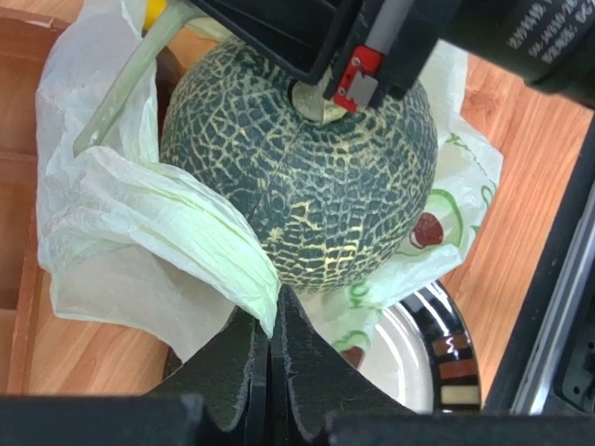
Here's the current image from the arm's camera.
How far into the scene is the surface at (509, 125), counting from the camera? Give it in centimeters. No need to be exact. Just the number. 49
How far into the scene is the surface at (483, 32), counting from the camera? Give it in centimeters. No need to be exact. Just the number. 15
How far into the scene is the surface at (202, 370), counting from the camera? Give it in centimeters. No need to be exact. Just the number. 9
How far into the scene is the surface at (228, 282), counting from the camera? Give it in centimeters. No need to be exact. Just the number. 12
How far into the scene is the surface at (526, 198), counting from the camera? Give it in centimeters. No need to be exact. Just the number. 48
